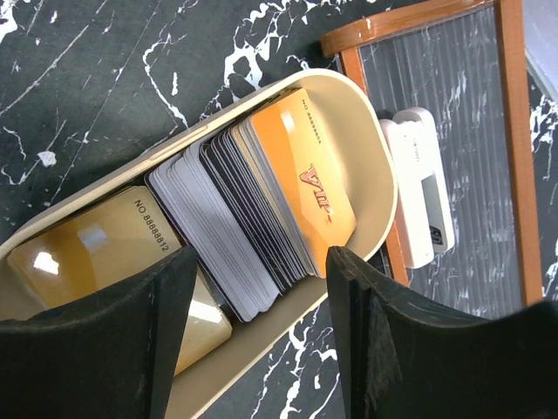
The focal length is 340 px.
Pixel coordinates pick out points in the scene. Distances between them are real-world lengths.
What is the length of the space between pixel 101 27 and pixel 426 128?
0.595 ft

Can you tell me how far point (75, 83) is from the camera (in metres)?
0.14

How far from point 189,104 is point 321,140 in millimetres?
68

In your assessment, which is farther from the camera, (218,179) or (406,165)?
(406,165)

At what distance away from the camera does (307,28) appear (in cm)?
19.7

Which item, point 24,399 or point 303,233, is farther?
point 303,233

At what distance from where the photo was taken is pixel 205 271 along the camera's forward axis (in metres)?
0.16

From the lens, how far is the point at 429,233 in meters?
0.23

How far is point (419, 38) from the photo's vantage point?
24.1 cm

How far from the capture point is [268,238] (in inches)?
6.71

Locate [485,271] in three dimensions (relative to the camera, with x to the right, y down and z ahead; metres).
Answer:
(0.197, 0.056, 0.326)

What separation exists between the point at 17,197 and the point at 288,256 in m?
0.12

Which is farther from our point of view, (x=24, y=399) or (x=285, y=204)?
(x=285, y=204)

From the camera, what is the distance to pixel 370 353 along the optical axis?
0.280ft

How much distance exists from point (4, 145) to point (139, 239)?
0.06 meters

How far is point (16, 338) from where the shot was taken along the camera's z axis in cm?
4.4

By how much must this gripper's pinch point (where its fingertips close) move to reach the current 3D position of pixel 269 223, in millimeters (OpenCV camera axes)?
(3, -11, 19)

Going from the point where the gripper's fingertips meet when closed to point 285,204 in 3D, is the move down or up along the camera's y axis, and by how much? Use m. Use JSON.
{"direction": "up", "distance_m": 0.021}

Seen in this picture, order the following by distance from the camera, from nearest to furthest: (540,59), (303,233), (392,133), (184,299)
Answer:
(184,299) < (303,233) < (392,133) < (540,59)

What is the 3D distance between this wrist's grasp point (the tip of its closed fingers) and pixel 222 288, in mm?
31

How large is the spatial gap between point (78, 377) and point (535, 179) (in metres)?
0.43

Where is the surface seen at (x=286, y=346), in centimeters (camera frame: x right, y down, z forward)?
(0.4, 8.6, 22.0)

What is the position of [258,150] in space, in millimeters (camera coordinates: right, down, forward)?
(-10, -28, 157)

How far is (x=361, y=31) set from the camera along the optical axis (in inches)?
6.75

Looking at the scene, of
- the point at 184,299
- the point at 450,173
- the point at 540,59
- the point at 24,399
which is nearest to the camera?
the point at 24,399

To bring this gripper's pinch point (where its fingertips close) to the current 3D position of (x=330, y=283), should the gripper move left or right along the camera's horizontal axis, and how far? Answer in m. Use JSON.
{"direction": "right", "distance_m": 0.029}

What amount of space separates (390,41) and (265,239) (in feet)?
0.53
